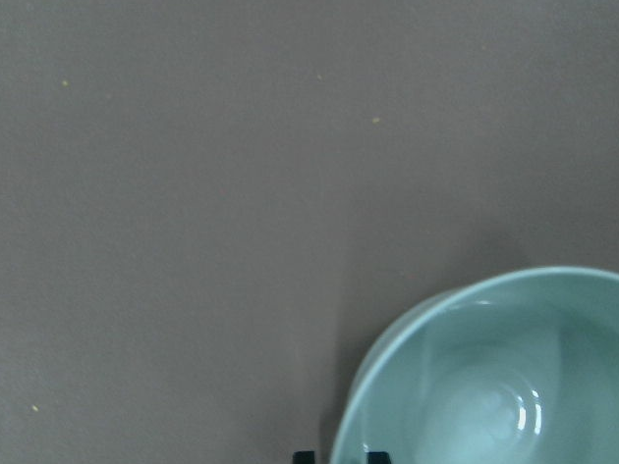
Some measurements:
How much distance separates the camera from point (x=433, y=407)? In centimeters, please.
16.2
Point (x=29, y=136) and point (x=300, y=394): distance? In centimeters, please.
13.1
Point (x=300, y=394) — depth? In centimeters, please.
16.5
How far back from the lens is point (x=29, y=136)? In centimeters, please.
15.7
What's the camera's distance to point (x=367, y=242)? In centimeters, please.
16.5
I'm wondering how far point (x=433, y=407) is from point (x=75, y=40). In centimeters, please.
18.0
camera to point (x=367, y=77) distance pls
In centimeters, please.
16.4
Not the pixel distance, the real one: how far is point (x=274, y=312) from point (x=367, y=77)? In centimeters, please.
9.1
